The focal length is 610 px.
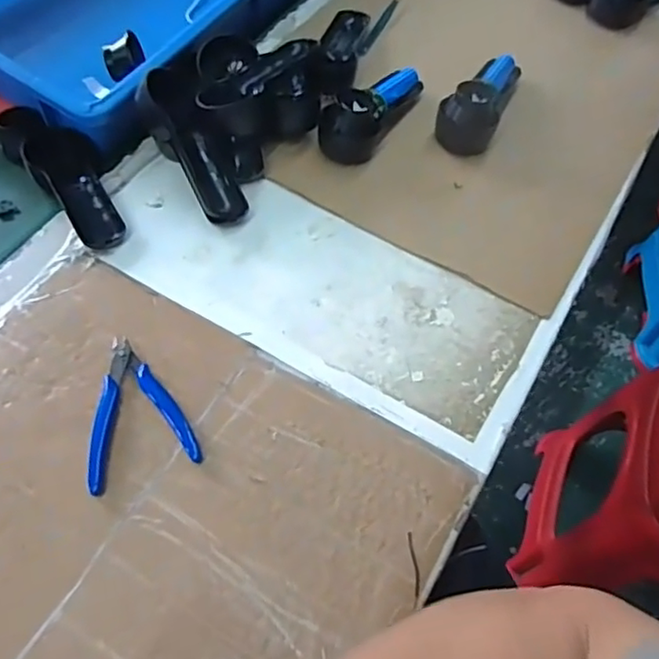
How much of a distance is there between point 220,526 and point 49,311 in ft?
0.79

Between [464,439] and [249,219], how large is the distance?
280mm

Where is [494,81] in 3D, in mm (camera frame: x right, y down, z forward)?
(173, -260, 636)

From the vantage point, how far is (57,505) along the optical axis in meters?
0.43

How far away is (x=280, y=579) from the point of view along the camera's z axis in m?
0.40

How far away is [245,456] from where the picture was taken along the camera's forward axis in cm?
44.8

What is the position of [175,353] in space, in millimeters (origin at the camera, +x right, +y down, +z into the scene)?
(-125, 19, 494)

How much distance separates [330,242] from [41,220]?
28.7 centimetres

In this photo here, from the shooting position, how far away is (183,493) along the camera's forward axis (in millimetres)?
433

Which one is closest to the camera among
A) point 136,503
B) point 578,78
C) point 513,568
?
point 136,503

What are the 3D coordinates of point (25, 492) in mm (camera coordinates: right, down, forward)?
(-216, 116, 431)

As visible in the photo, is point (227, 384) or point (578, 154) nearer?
point (227, 384)

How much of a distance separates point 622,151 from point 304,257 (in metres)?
0.36

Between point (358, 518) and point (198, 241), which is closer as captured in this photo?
point (358, 518)

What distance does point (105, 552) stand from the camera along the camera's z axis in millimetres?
410

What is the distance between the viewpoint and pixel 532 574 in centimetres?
103.1

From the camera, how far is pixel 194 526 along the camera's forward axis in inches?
16.57

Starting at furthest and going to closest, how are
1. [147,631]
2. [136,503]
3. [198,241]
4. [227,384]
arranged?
[198,241], [227,384], [136,503], [147,631]

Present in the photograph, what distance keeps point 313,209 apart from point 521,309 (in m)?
0.21

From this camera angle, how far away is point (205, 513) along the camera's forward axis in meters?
0.43

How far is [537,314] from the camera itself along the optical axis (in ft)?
1.72

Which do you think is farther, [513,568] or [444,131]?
[513,568]

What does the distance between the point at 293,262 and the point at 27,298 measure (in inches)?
9.01
